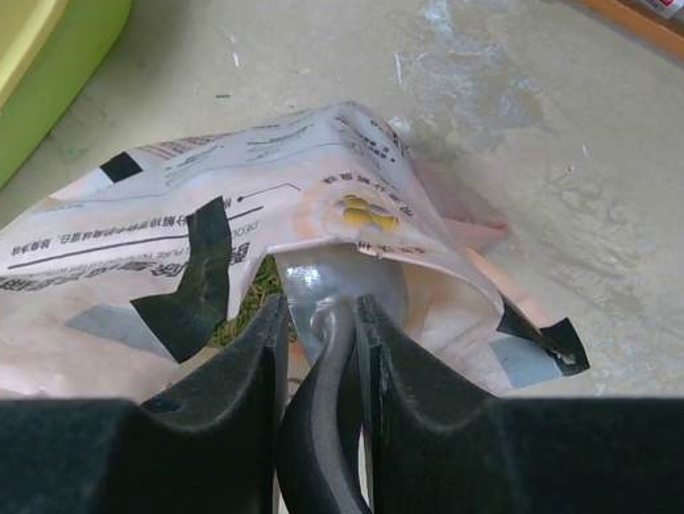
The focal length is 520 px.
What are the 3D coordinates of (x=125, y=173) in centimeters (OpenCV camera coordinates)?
(-11.3, -4.4, 26.5)

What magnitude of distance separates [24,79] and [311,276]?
10.23 inches

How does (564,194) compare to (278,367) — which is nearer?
(278,367)

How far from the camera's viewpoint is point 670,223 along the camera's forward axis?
302mm

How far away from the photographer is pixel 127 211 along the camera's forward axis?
214 mm

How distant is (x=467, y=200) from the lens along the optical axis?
329 millimetres

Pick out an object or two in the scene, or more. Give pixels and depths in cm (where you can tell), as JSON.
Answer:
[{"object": "clean litter", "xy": [251, 309]}, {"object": "scoop", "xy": [326, 280], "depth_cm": 16.9}]

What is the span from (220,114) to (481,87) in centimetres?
17.8

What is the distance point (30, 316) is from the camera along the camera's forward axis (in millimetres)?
163

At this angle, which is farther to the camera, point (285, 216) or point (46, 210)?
point (46, 210)

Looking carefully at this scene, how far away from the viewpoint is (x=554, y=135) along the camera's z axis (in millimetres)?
311

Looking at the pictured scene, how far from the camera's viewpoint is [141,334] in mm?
153

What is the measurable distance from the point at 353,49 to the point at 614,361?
0.838 ft

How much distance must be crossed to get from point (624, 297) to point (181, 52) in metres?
0.34

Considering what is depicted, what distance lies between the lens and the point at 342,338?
138 millimetres

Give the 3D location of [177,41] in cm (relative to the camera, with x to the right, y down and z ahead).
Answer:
(-11.9, -15.5, 36.6)

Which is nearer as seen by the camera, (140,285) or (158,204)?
(140,285)

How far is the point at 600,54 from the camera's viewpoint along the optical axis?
0.30m
